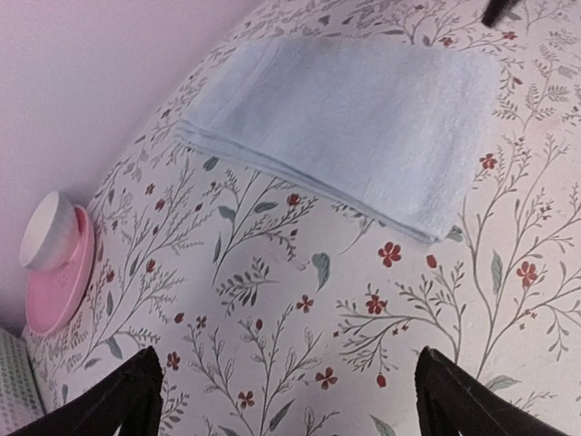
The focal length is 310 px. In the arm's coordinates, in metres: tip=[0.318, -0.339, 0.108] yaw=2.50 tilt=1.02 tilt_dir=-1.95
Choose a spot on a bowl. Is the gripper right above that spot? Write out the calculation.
Bowl: pixel (51, 236)
Where the gripper would land: (353, 370)
Offset right in the image ~ -0.346 m
Offset up in the image ~ 0.129 m
Image right, in the arm's axes = (cos(yaw), sin(yaw)) = (cos(2.50), sin(2.50)) = (-0.801, 0.598)
Image up, in the arm's axes = (-sin(yaw), cos(yaw)) = (-0.598, -0.801)
Move = offset right * image right + offset up * image up = -0.346 * (-0.801, 0.598) + 0.129 * (-0.598, -0.801) = (0.200, -0.310) m
Target = tip + move = (0.318, -0.339) + (0.200, -0.310) = (0.518, -0.649) m
Length of the move = sqrt(0.200**2 + (-0.310)**2) = 0.369 m
Lined up (within 0.02 m)? 0.369 >= 0.02, so no
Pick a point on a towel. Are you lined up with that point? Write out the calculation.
Towel: pixel (372, 123)
Where the gripper would land: (353, 370)
Offset right in the image ~ 0.038 m
Offset up in the image ~ 0.195 m
Image right, in the arm's axes = (cos(yaw), sin(yaw)) = (cos(2.50), sin(2.50)) = (-0.801, 0.598)
Image up, in the arm's axes = (-sin(yaw), cos(yaw)) = (-0.598, -0.801)
Move = offset right * image right + offset up * image up = 0.038 * (-0.801, 0.598) + 0.195 * (-0.598, -0.801) = (-0.147, -0.133) m
Target = tip + move = (0.318, -0.339) + (-0.147, -0.133) = (0.171, -0.472) m
Length of the move = sqrt((-0.147)**2 + (-0.133)**2) = 0.198 m
Lined up (within 0.02 m)? 0.198 >= 0.02, so no
